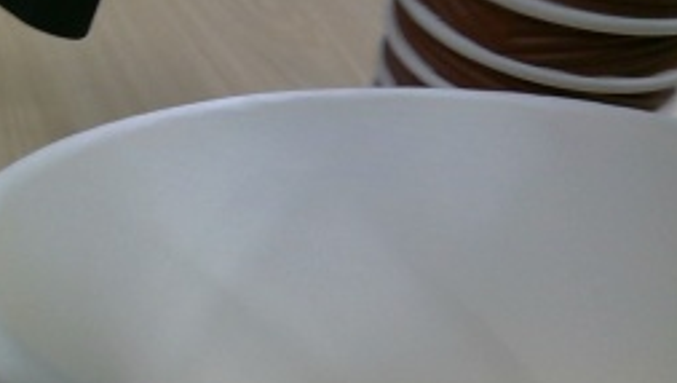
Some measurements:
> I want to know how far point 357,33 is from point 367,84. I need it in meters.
Just about 0.053m.
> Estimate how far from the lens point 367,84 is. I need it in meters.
The depth is 0.331m.
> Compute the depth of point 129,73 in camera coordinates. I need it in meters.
Point 129,73 sits about 0.315m away.
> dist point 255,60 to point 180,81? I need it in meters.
0.046m
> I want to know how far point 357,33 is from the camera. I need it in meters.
Around 0.369m.
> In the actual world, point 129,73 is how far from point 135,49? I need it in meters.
approx 0.023m
